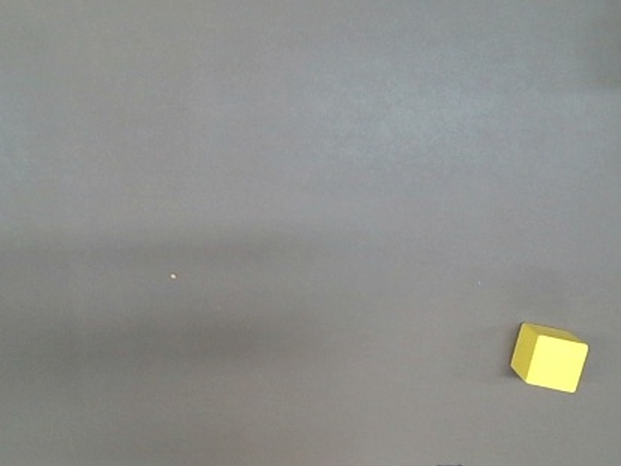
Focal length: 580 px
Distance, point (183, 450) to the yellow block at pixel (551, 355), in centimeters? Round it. 39
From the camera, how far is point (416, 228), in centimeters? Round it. 58
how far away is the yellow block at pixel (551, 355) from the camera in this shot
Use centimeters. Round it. 55
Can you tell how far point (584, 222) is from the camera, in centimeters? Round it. 58
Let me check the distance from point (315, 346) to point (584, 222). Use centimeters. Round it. 30
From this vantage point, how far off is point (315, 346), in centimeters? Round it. 60
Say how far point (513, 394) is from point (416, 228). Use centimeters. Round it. 20
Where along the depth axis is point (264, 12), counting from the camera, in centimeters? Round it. 56
